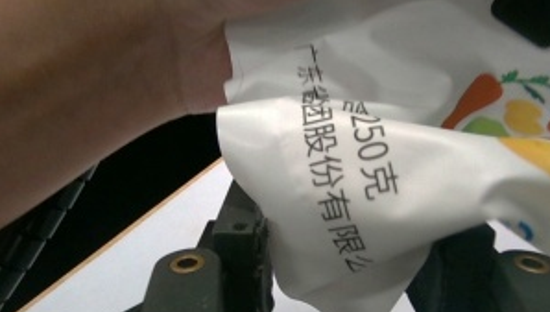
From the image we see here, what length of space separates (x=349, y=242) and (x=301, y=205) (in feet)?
0.04

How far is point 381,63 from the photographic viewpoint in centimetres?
9.8

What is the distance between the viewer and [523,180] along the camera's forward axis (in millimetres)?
78

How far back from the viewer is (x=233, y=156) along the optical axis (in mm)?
81

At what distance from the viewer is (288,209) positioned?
0.08m

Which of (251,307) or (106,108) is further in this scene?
(106,108)

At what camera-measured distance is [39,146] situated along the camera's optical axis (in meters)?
0.12

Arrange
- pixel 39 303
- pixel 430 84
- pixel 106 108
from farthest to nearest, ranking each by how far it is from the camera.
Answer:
pixel 39 303
pixel 106 108
pixel 430 84

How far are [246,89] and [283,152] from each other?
0.04m

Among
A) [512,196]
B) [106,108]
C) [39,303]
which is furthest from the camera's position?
[39,303]

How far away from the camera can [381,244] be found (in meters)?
0.08

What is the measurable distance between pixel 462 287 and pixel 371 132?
0.04 m

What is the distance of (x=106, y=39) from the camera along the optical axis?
0.365 ft

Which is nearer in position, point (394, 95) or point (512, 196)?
point (512, 196)

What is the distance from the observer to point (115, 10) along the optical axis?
0.11 metres

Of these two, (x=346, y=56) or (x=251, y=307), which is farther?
(x=346, y=56)

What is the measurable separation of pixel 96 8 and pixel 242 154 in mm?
61

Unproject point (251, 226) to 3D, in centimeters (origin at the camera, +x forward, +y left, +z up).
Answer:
(7.7, 0.4, -1.4)

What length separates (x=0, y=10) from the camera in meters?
0.11

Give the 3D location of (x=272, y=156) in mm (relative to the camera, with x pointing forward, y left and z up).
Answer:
(77, 0, 0)

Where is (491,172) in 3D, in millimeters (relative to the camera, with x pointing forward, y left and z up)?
(67, -38, -3)

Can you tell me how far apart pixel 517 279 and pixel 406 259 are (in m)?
0.02
